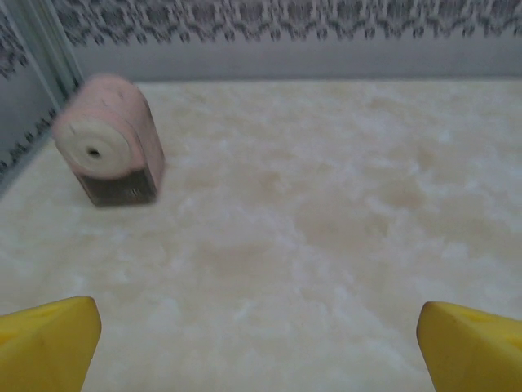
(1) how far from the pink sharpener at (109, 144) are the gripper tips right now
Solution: about 17.5 cm
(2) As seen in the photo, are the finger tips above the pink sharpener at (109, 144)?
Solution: no
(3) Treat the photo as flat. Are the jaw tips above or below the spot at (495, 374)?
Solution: above
